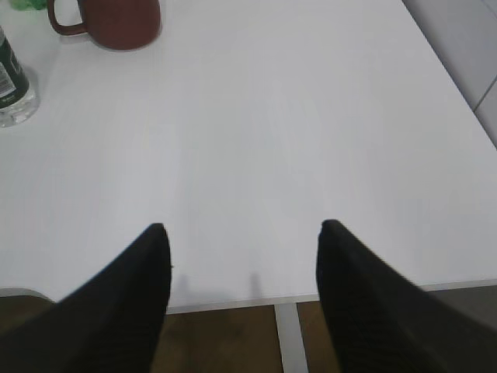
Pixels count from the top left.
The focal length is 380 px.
Question: Tell me the sideways distance I'd have to cover to line up with the cup at pixel 121,25.
Answer: I'd say 12.1 centimeters to the left.

Question: What distance separates the cup at pixel 121,25 from the camera?
Answer: That's 39.1 centimeters.

